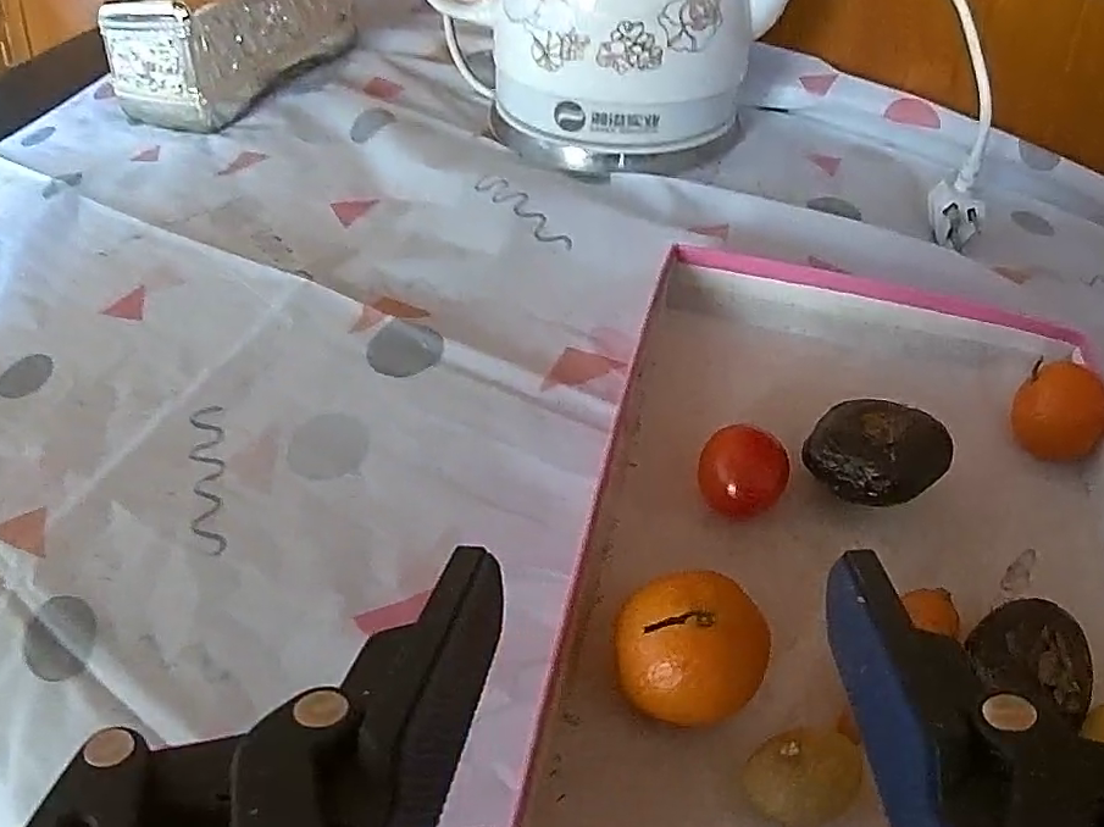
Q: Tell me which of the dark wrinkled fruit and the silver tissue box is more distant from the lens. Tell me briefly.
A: The silver tissue box.
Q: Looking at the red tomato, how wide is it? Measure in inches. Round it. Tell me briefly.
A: My estimate is 1 inch.
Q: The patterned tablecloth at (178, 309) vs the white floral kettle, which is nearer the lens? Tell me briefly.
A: The patterned tablecloth is closer.
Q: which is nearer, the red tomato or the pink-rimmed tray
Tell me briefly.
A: The red tomato is nearer.
